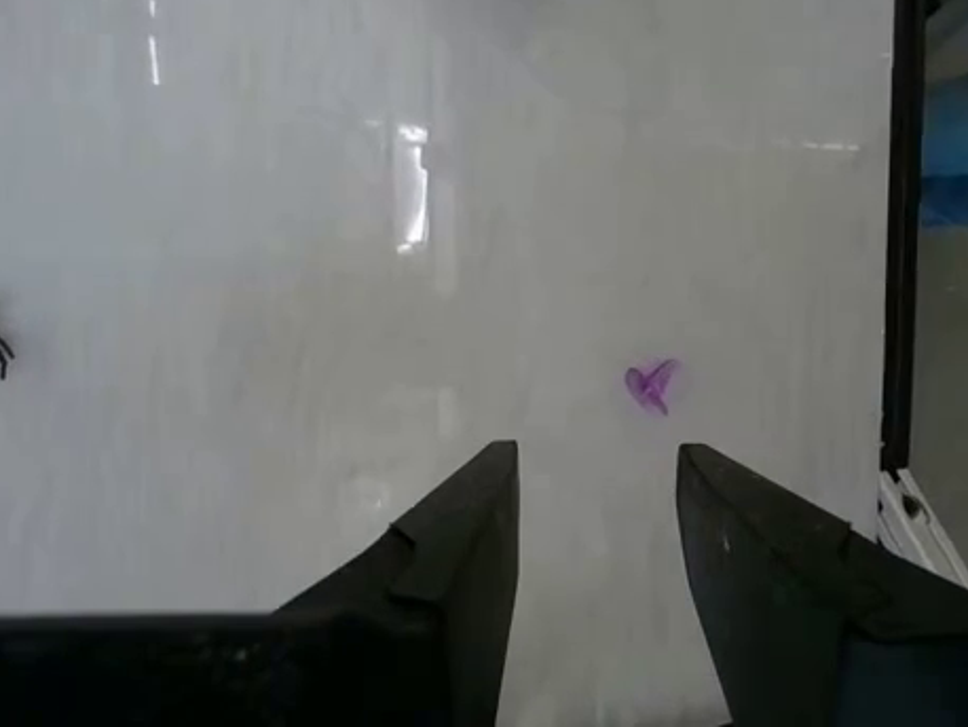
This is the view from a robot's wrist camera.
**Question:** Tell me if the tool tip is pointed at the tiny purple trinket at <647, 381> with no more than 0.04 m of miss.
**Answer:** No.

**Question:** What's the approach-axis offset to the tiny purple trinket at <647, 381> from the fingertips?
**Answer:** 0.159 m.

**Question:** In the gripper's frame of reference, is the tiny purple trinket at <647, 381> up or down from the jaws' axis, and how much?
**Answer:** Down 0.049 m.

